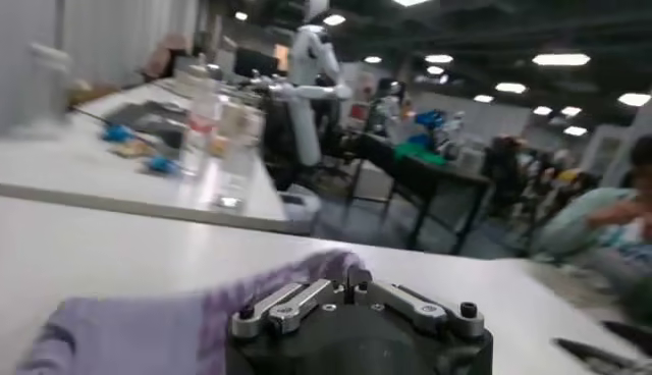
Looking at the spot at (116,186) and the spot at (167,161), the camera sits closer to the spot at (116,186).
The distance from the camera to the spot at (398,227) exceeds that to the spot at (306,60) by 1196 millimetres.
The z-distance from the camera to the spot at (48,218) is 468 millimetres.
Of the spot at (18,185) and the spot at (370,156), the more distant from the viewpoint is the spot at (370,156).
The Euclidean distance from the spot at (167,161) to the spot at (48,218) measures 321 millimetres.
